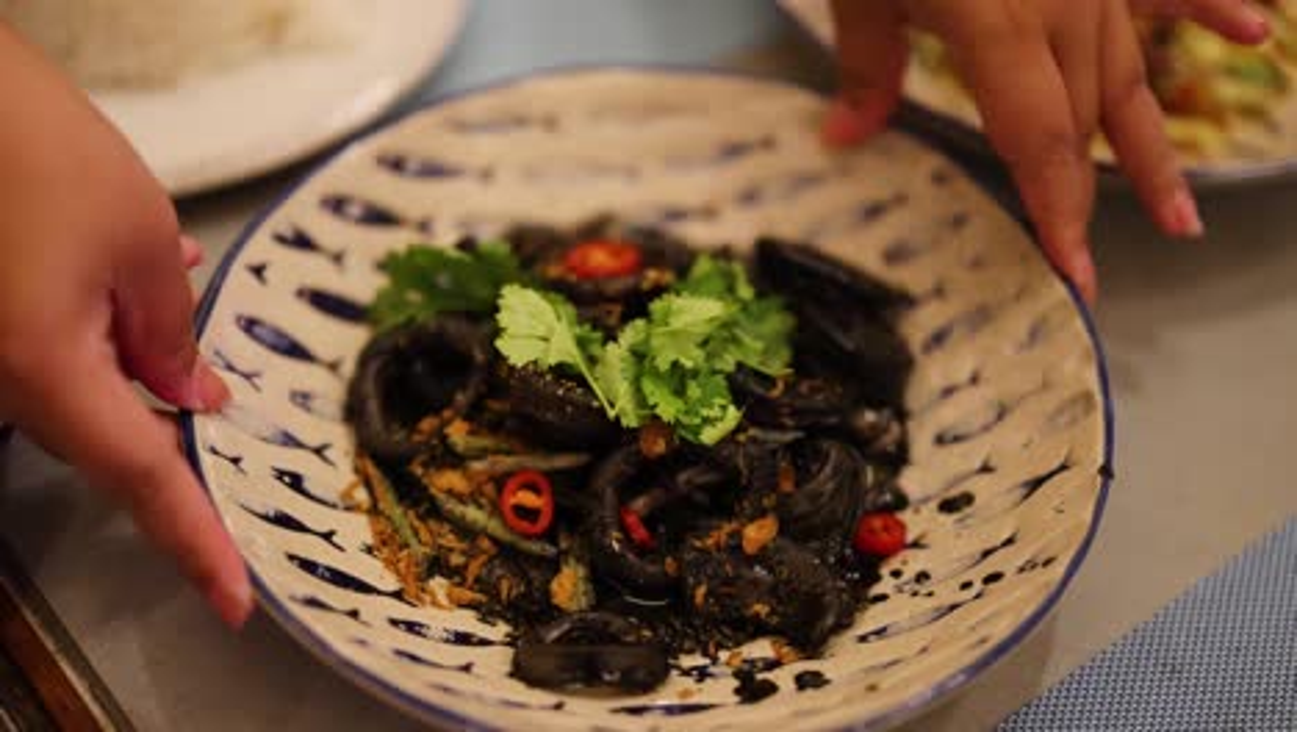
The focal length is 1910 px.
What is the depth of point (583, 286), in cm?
54.9
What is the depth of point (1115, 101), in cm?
55.4
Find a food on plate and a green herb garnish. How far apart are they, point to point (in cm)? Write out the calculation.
Food on plate: at (630, 442), depth ≈ 51.0 cm
Green herb garnish: at (658, 347), depth ≈ 50.8 cm
Offset across the image ≈ 2.6 cm
Depth offset = 51.0 - 50.8 = 0.2 cm
Distance = √(offset across the image² + depth offset²) = √(2.6² + 0.2²) = 2.6 cm
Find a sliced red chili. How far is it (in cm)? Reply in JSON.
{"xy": [602, 259], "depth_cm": 56.8}
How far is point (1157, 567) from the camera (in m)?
0.54
